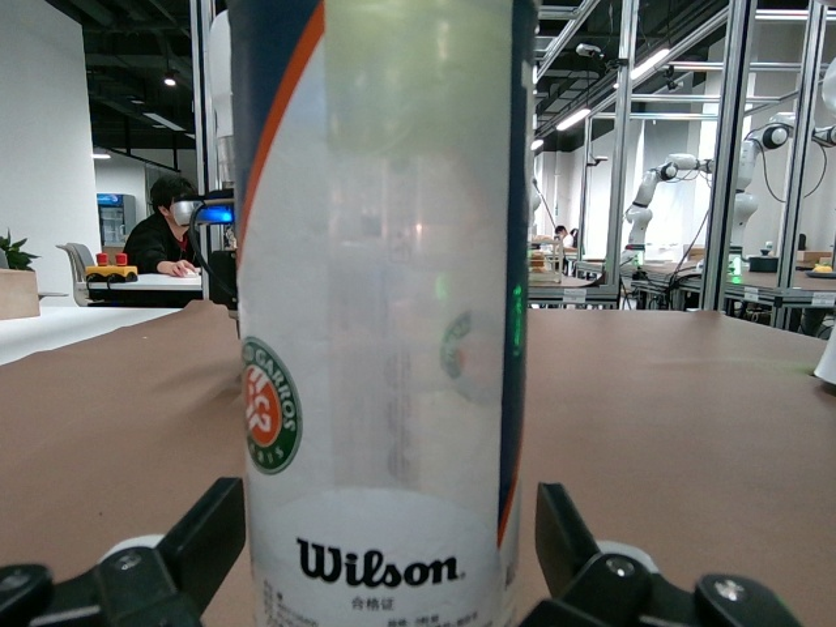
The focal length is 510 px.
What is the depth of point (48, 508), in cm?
29.0
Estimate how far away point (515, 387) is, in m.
0.11
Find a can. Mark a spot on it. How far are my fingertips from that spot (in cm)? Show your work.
Where the fingertips would meet: at (390, 510), depth ≈ 16.4 cm
Can: at (382, 111), depth ≈ 9.1 cm
Ahead = object depth - fingertip depth = 9.1 - 16.4 = -7.3 cm
Right of the fingertips ≈ 0.3 cm
Down from the fingertips ≈ -10.0 cm
Distance = √(ahead² + right² + down²) = √((-7.3)² + 0.3² + (-10.0)²) = 12.4 cm
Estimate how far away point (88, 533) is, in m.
0.27
